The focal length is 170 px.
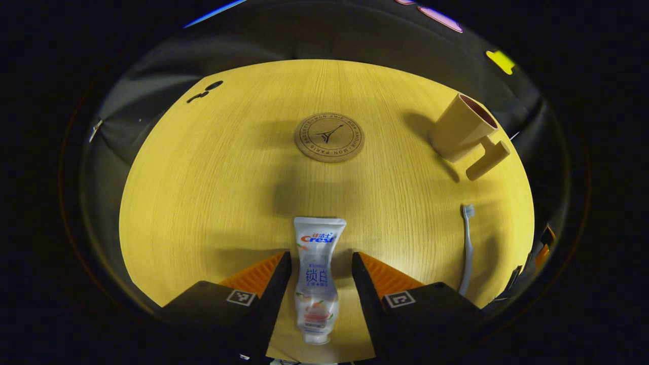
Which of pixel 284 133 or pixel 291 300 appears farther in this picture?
pixel 284 133

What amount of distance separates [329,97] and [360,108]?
61 mm

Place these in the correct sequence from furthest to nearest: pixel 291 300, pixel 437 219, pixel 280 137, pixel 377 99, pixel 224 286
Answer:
pixel 377 99 → pixel 280 137 → pixel 437 219 → pixel 291 300 → pixel 224 286

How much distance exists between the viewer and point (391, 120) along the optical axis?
23.1cm

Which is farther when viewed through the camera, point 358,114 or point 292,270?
point 358,114

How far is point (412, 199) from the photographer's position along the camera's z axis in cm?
17.7

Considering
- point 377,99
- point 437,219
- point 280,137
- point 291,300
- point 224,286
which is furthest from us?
point 377,99

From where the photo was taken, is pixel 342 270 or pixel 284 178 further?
pixel 284 178

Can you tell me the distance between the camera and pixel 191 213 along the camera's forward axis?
15.8cm

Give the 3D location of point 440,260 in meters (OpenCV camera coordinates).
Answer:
(0.145, 0.105, 0.146)

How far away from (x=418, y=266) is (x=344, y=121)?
24.3 cm

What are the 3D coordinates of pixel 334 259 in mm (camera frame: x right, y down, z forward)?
(10, 83, 149)

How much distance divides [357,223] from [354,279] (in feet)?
0.214

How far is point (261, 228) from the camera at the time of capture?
159mm

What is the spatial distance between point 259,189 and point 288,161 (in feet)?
0.169

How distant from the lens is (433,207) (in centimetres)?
17.3

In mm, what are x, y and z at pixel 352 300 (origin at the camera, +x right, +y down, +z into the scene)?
(29, 136, 130)

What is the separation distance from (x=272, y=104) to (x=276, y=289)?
291 mm

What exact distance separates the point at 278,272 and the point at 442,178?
24.0 cm

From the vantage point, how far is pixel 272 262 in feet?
0.399

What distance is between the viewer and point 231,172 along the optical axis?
0.184m

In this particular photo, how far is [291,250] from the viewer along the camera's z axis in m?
0.152

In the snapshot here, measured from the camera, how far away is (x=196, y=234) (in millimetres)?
149
